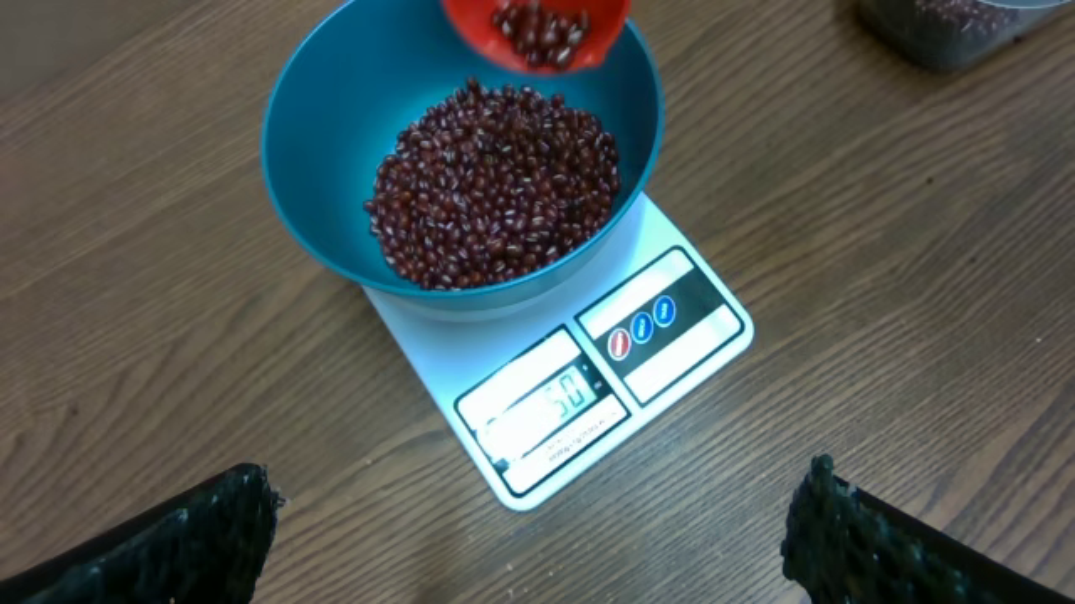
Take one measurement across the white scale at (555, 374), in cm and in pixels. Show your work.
Real size ≈ 15.1 cm
Opposite edges: (438, 406), (687, 240)
Apparent size = sqrt((687 - 438)^2 + (406 - 240)^2) = 299 px
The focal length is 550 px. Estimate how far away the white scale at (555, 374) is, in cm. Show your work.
Depth = focal length * real size / apparent size = 550 * 15.1 / 299 = 27.8 cm
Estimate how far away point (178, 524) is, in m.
0.072
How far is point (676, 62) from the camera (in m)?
0.350
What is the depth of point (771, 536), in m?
0.252
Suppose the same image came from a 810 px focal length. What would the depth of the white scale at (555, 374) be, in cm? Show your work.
Depth = focal length * real size / apparent size = 810 * 15.1 / 299 = 40.9 cm
